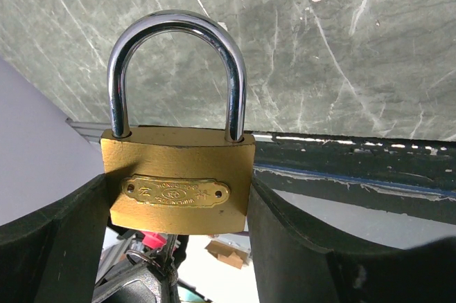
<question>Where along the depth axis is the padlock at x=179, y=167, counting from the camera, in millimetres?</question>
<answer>129 millimetres</answer>
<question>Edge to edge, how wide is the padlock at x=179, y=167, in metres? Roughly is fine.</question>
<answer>0.06 metres</answer>
